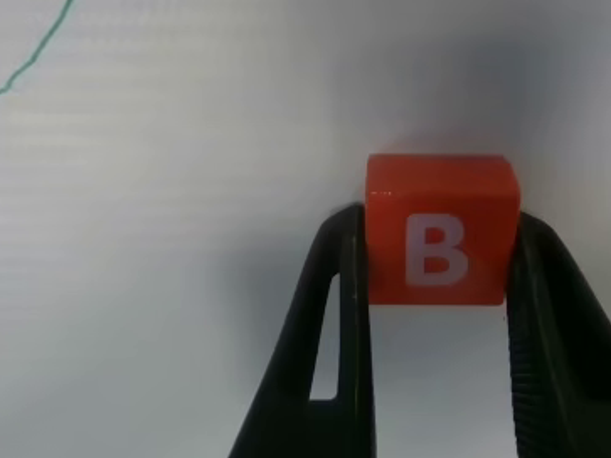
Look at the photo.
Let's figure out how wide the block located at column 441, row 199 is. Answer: 3.0 cm
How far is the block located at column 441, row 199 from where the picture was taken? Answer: 10.5 cm
